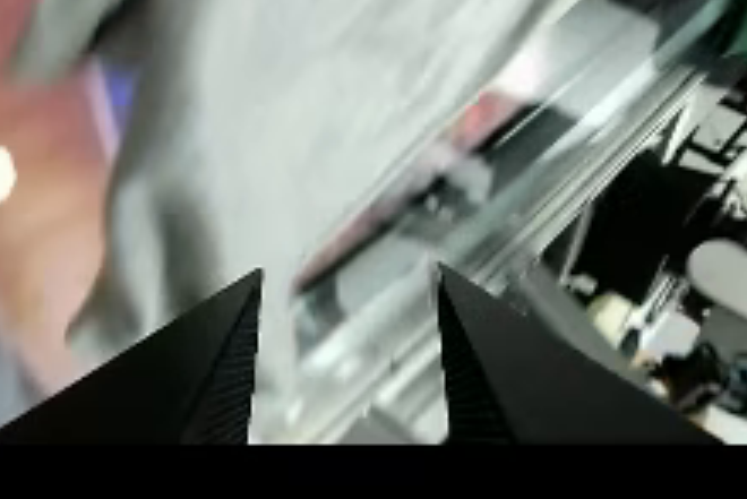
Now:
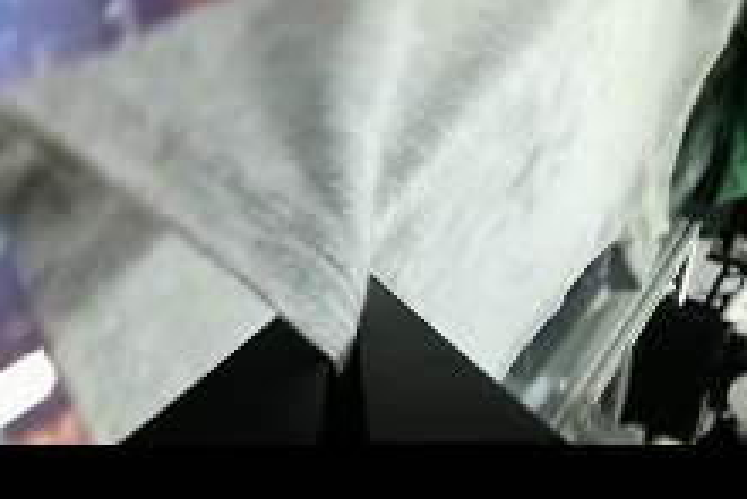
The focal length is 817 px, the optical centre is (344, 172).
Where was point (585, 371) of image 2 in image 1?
[534, 220]
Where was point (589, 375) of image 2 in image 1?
[536, 225]
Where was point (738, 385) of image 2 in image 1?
[699, 251]
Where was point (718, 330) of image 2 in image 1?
[694, 193]
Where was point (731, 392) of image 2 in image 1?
[691, 257]
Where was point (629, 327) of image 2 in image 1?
[593, 180]
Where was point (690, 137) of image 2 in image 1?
out of view
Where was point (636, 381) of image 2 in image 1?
[593, 236]
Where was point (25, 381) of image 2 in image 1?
out of view
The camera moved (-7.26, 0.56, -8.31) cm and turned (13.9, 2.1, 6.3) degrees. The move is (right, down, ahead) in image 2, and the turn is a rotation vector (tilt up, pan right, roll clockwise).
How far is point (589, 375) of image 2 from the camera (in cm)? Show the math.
Match in image 1: (536, 225)
Lens distortion: small
With the camera's turn undone = (536, 225) rotated by (-13.9, -2.1, -6.3) degrees = (528, 409)
Parallax in x = 528 - 589 = -61 px
Pixels from centre = 528 - 344 = 184 px
Depth = (focal length * move right - pixels from centre * move ahead) / parallax = (817 * (-7.26) - 184 * (-8.31)) / (-61) = (-5931.42 - (-1529.04)) / (-61) = -4402.38 / (-61) = 72.2 cm
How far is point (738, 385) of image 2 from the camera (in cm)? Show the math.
Match in image 1: (699, 251)
Lens distortion: small
With the camera's turn undone = (699, 251) rotated by (-13.9, -2.1, -6.3) degrees = (698, 416)
Parallax in x = 698 - 738 = -40 px
Pixels from centre = 698 - 344 = 354 px
Depth = (focal length * move right - pixels from centre * move ahead) / parallax = (817 * (-7.26) - 354 * (-8.31)) / (-40) = (-5931.42 - (-2941.74)) / (-40) = -2989.68 / (-40) = 74.7 cm
